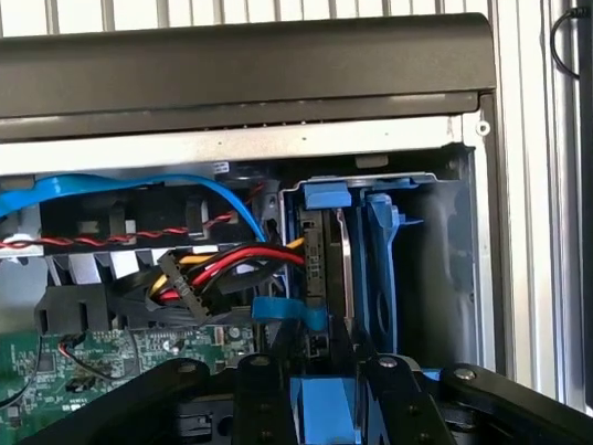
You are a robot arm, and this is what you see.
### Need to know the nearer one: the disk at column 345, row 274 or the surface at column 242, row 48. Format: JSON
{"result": "surface at column 242, row 48"}

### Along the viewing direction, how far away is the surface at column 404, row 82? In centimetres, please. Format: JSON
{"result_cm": 15}

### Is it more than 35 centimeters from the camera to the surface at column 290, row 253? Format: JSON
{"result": false}

